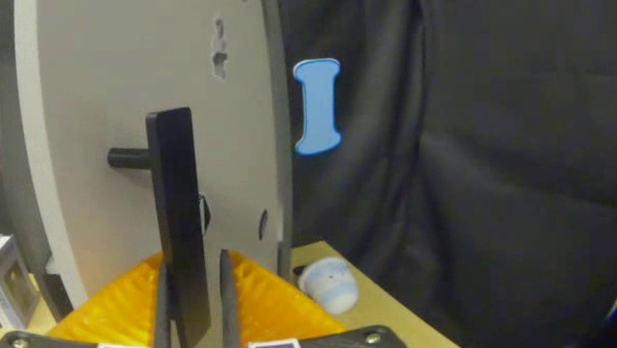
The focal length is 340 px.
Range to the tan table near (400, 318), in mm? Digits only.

707

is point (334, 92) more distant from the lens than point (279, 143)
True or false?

true

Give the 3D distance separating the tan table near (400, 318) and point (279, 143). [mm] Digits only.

566

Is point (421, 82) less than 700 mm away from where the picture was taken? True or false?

false

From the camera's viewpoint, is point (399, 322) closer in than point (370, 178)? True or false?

true

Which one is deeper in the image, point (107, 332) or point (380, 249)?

point (380, 249)

